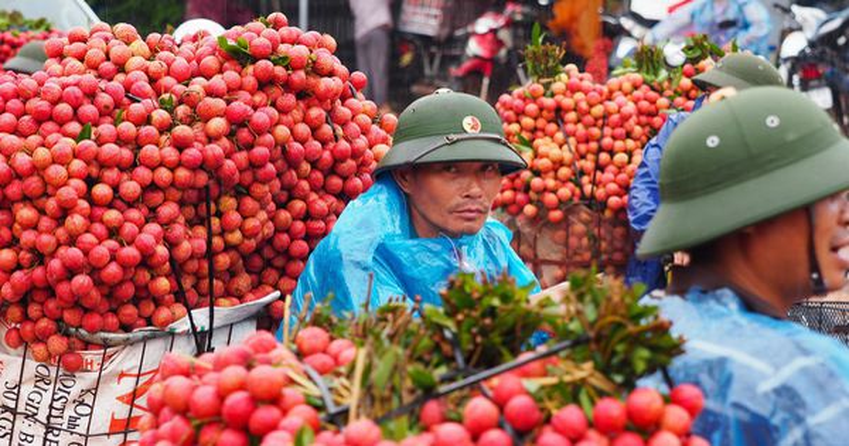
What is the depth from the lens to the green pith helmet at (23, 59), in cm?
571.5
